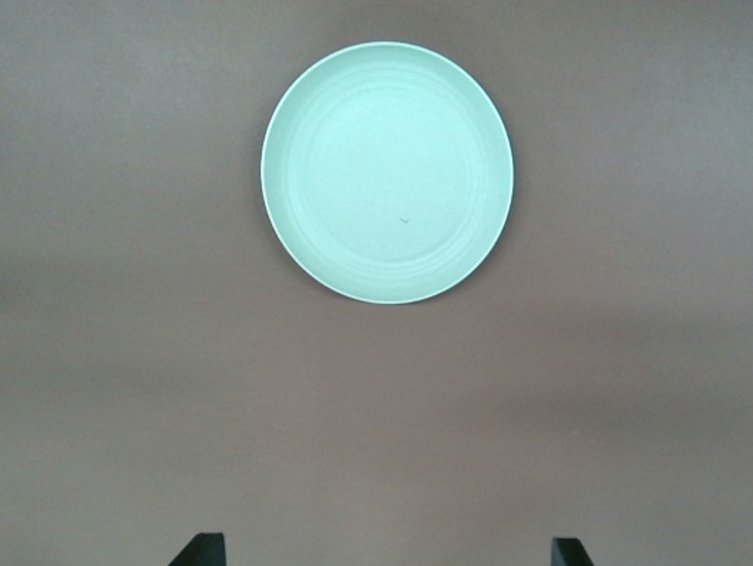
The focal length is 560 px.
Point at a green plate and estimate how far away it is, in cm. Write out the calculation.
Pixel: (387, 172)
Edges: (387, 42), (387, 303)
Apparent span = 303 − 42 = 261 px
Real span ≈ 22.7 cm
Depth = focal length × real span / apparent span = 560 × 22.7 / 261 = 48.7 cm
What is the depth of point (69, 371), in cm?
56.7
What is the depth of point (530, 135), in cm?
51.2
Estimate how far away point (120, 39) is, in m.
0.479
